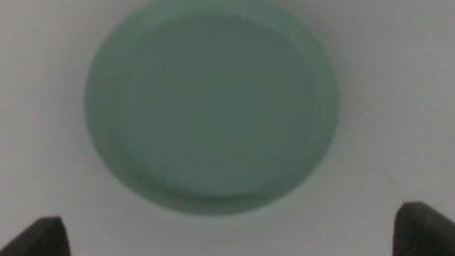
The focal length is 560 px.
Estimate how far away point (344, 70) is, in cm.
43.0
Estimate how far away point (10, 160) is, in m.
0.394
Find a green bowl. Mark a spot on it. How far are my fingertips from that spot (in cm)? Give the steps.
Where the fingertips would meet: pixel (236, 252), depth ≈ 11.9 cm
Green bowl: pixel (209, 100), depth ≈ 41.6 cm
Ahead = object depth - fingertip depth = 41.6 - 11.9 = 29.7 cm
Right of the fingertips ≈ -1.0 cm
Down from the fingertips ≈ -3.6 cm
Straight-line distance = √(ahead² + right² + down²) = √(29.7² + (-1.0)² + (-3.6)²) = 29.9 cm
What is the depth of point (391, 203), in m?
0.383
